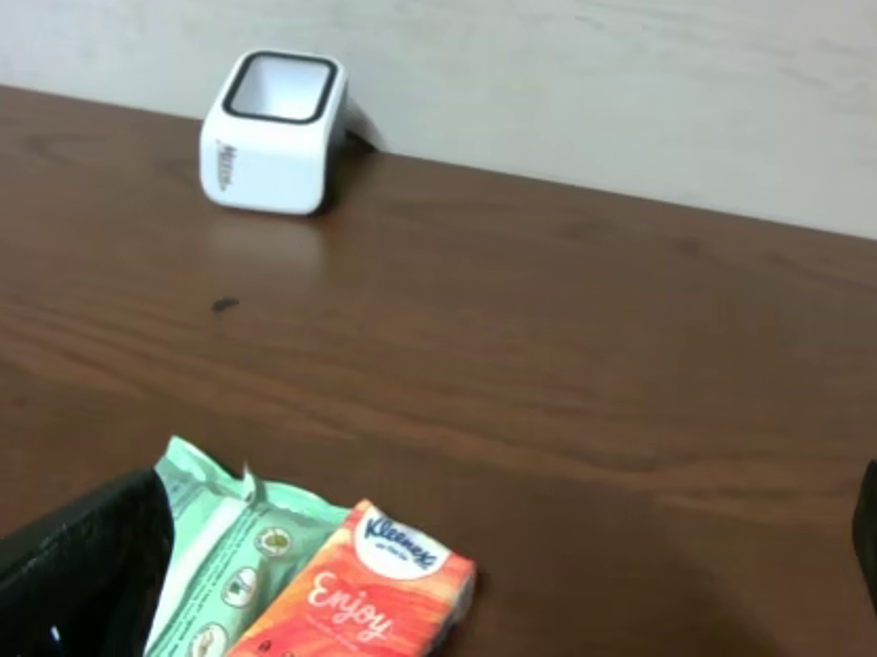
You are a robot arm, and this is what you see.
1. What offset, measured in the gripper's frame, separates the fingertips from the small orange tissue packet at (374, 601)?
4.1 centimeters left, then 11.3 centimeters down, then 8.2 centimeters forward
2. How far apart are the fingertips and the pale teal foil packet at (259, 523)?
17.5 centimeters
